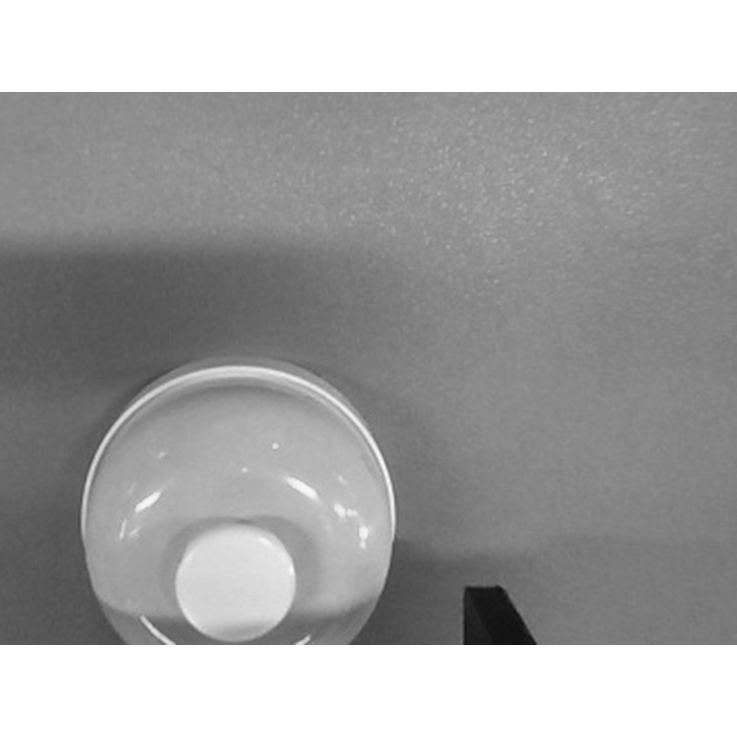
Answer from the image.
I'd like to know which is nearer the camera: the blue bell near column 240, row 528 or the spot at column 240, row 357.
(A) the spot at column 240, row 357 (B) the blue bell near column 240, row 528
(B)
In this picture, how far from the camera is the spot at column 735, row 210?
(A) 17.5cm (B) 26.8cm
(A)
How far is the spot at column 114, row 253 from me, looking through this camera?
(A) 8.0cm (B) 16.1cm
(B)
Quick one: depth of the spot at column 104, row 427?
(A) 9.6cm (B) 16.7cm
(B)
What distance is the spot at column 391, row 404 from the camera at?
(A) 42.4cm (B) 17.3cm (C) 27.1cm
(B)
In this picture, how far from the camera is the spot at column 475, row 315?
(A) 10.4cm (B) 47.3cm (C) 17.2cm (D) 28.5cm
(C)
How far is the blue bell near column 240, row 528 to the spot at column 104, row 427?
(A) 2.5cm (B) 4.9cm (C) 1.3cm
(B)
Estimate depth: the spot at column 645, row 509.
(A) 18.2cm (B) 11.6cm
(A)
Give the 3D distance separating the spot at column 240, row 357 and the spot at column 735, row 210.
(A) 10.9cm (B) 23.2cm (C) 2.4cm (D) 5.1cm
(A)
